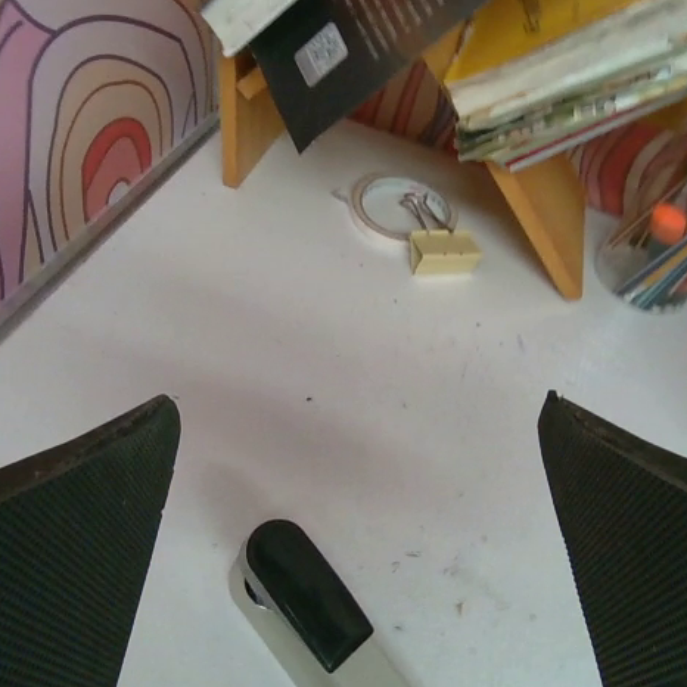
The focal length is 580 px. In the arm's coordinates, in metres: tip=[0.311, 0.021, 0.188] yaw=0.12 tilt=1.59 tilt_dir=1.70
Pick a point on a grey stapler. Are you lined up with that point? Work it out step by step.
Grey stapler: at (297, 603)
Where the gripper would land, going straight down: (303, 573)
Offset right in the picture ≈ -0.001 m
Offset up in the picture ≈ -0.012 m
Picture right, in the arm's axes = (cos(yaw), sin(yaw)) = (cos(0.12), sin(0.12)) = (0.993, 0.120)
Picture up, in the arm's axes = (-sin(yaw), cos(yaw)) = (-0.120, 0.993)
Move = offset right · picture right + offset up · picture up = -0.001 · (0.993, 0.120) + (-0.012) · (-0.120, 0.993) = (0.000, -0.012) m
New position = tip + move = (0.311, 0.021) + (0.000, -0.012) = (0.311, 0.009) m
Length of the move = √(0.000² + (-0.012)²) = 0.012 m
Lined up (within 0.02 m)? 0.012 < 0.02, so yes
